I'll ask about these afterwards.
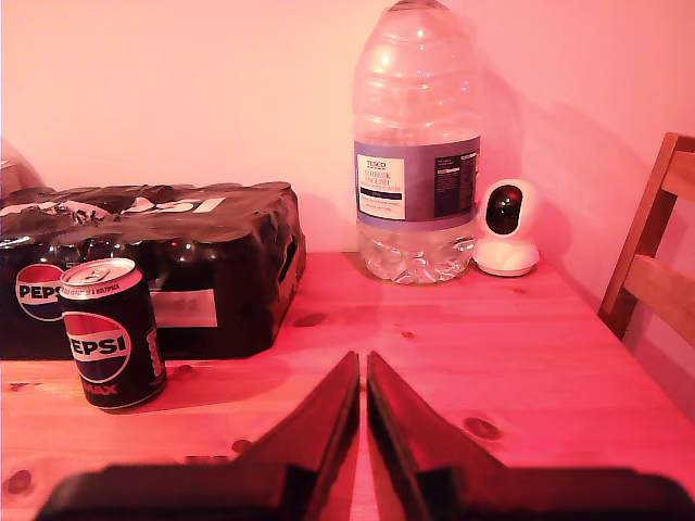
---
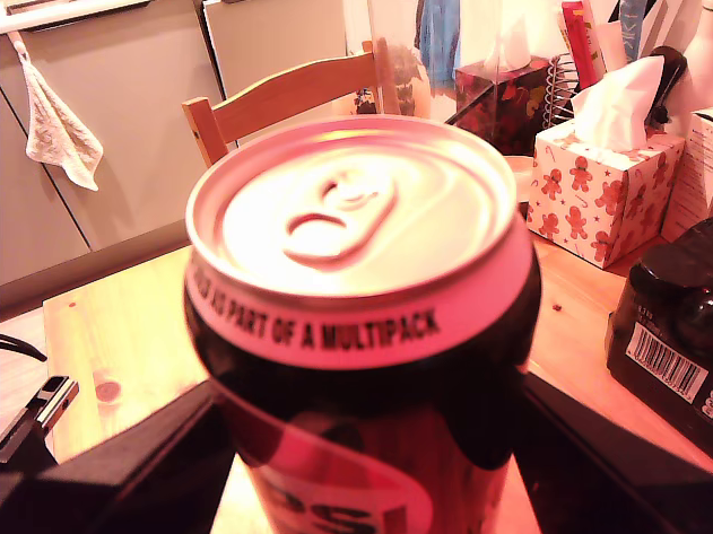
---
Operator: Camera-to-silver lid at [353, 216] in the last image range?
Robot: 8.2 cm.
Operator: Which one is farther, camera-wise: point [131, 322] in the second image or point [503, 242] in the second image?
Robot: Point [131, 322] in the second image.
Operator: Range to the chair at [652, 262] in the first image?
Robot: 60.8 cm.
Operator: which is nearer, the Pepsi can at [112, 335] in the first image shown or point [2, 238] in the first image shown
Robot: The Pepsi can at [112, 335] in the first image shown.
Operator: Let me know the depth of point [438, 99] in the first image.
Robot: 53.9 cm.
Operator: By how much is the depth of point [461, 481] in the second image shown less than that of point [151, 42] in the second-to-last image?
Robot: 54.2 cm.
